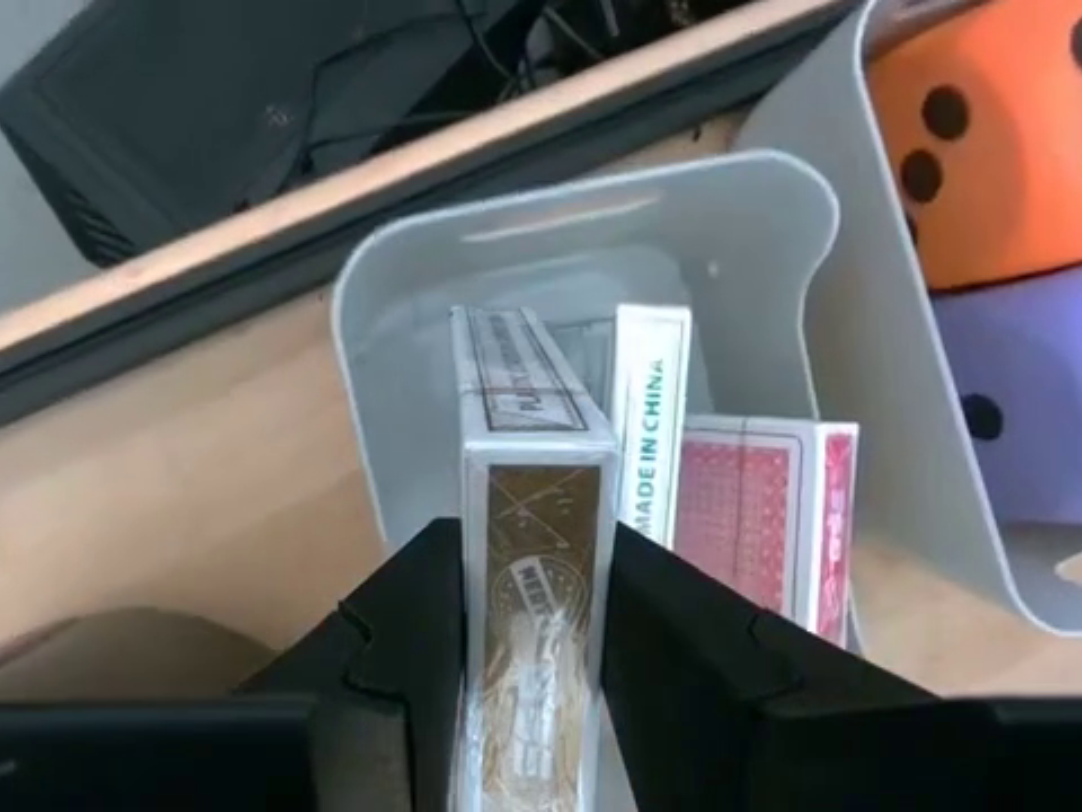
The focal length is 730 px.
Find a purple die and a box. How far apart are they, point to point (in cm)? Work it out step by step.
Purple die: pixel (1056, 339), depth ≈ 21.2 cm
Box: pixel (539, 440), depth ≈ 8.5 cm
Offset across the image ≈ 16.9 cm
Depth offset = 21.2 - 8.5 = 12.7 cm
Total distance = sqrt(offset across the image^2 + depth offset^2) = sqrt(16.9^2 + 12.7^2) = 21.1 cm
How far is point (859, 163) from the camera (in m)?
0.198
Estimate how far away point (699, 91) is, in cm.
25.9
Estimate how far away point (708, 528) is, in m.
0.201
